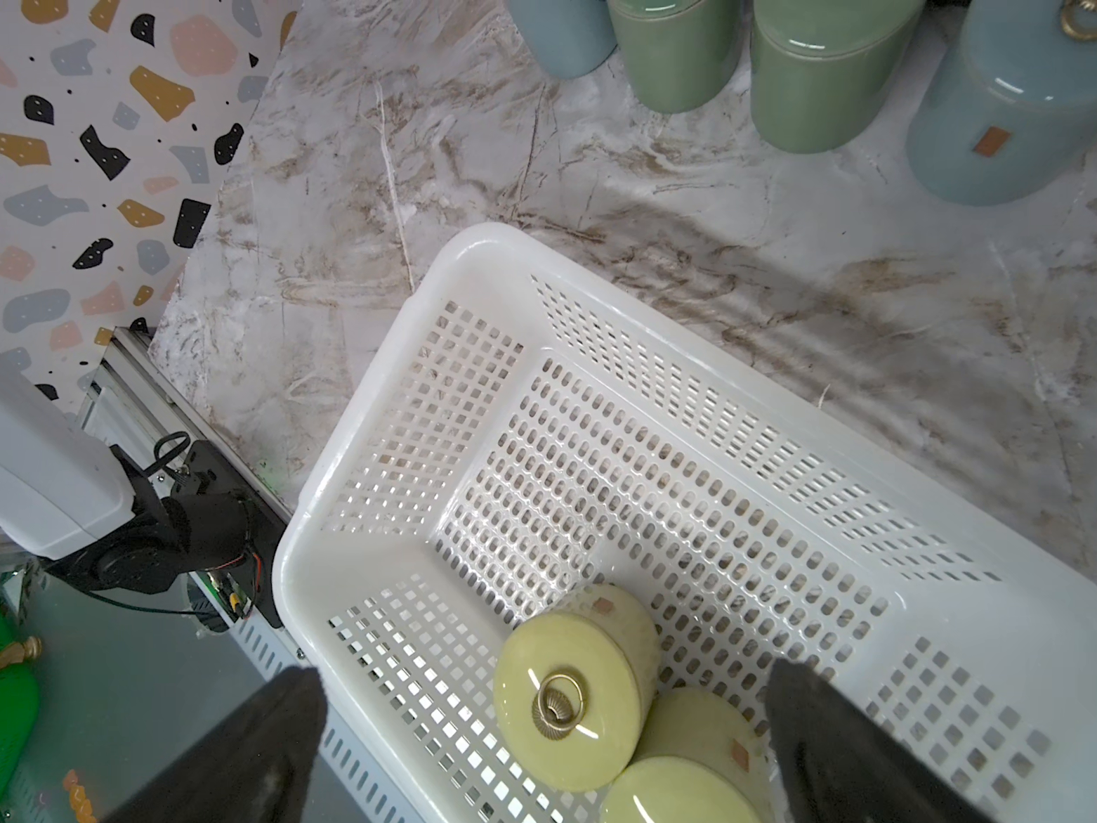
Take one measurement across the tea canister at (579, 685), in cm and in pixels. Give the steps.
Actual size: about 7.7 cm
Edges: (499, 658), (647, 708)
Apparent size = sqrt((647 - 499)^2 + (708 - 658)^2) = 156 px
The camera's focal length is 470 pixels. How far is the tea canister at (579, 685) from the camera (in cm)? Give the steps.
Depth = focal length * actual size / apparent size = 470 * 7.7 / 156 = 23.2 cm
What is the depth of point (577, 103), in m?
0.37
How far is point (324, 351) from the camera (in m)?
0.44
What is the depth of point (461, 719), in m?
0.29
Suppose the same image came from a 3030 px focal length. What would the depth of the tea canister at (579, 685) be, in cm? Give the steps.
Depth = focal length * actual size / apparent size = 3030 * 7.7 / 156 = 149.6 cm
